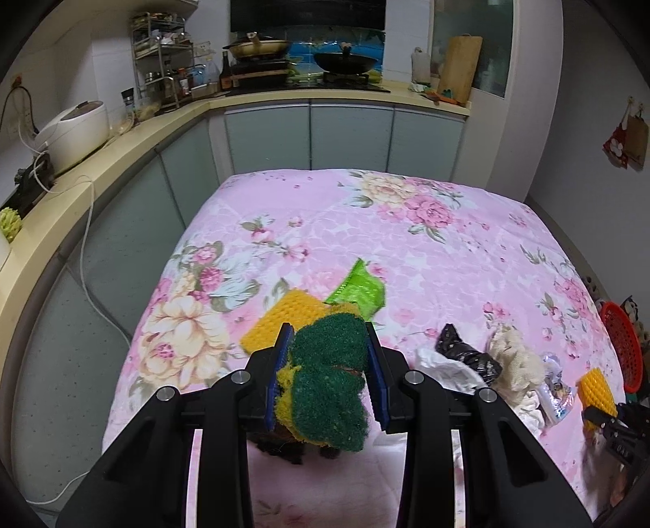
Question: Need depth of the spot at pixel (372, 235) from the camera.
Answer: roughly 31.3 centimetres

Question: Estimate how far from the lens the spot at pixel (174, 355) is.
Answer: roughly 19.6 centimetres

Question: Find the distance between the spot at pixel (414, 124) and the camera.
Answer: roughly 93.8 centimetres

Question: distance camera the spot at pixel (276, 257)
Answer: roughly 28.0 centimetres

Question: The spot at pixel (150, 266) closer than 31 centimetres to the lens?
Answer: no

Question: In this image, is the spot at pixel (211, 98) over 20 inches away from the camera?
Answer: yes

